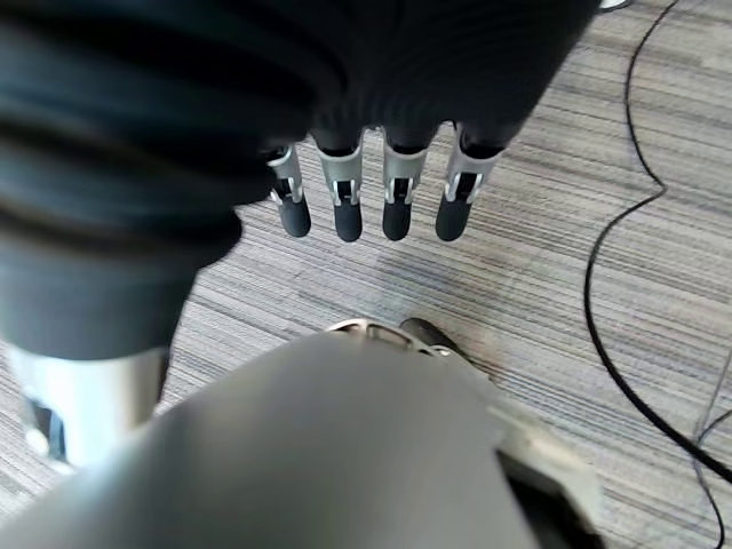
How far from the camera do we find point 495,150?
14.9 cm

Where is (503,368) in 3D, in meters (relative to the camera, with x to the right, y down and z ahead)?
(0.248, 0.123, 0.577)

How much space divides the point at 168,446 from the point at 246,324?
0.566m

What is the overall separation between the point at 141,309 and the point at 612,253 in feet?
2.176

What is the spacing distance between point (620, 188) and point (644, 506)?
1.589ft

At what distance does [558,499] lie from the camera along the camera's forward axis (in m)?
0.191

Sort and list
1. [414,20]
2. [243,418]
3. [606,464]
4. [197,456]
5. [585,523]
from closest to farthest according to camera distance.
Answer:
[414,20], [197,456], [243,418], [585,523], [606,464]

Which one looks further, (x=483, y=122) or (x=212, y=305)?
(x=212, y=305)

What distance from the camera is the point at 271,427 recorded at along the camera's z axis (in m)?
0.162

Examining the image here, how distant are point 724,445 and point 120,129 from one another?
0.778m

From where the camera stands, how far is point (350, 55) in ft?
0.261

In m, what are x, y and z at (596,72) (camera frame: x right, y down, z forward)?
(0.431, -0.380, 0.626)

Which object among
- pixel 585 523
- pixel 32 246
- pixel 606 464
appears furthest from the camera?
pixel 606 464

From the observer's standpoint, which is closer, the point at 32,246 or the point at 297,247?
the point at 32,246

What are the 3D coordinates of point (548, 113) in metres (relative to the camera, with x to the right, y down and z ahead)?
(0.348, -0.309, 0.630)

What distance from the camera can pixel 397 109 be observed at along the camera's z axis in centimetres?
9.9

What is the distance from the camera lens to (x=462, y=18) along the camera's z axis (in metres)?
0.077

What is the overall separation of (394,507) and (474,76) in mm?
150

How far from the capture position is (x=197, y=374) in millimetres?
702

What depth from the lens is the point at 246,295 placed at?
0.712 metres

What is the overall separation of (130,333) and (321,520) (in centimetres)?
10.5

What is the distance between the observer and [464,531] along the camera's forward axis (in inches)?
5.66

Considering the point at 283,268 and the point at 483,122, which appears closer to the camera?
the point at 483,122
